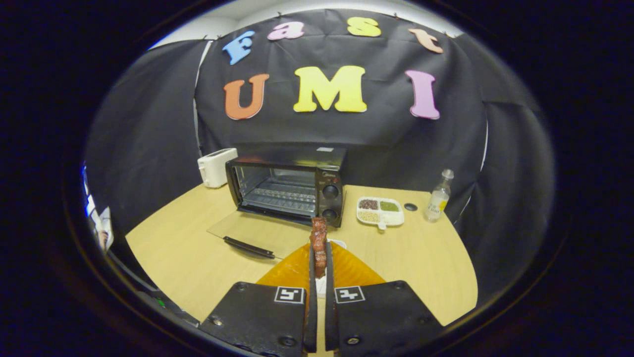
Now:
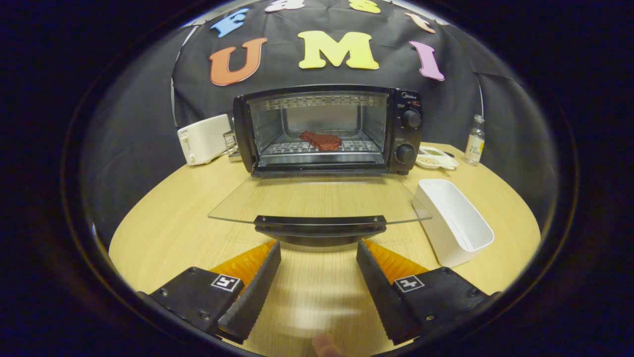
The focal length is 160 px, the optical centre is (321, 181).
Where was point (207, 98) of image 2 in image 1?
[223, 127]
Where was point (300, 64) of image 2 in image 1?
[294, 107]
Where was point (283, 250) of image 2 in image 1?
[236, 254]
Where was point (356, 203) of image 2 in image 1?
[283, 240]
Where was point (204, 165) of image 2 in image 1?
[216, 189]
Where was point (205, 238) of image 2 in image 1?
[205, 241]
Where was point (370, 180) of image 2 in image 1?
[304, 228]
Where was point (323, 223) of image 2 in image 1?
[245, 247]
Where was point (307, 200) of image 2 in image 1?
[260, 232]
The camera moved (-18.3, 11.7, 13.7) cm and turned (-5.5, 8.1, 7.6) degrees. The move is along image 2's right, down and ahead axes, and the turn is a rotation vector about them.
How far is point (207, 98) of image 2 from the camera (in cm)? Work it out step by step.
Match in image 1: (223, 127)
Lens distortion: too large to triangulate
Depth ~ 51.6 cm
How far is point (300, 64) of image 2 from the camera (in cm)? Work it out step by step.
Match in image 1: (294, 107)
Lens distortion: too large to triangulate
Depth ~ 48.8 cm
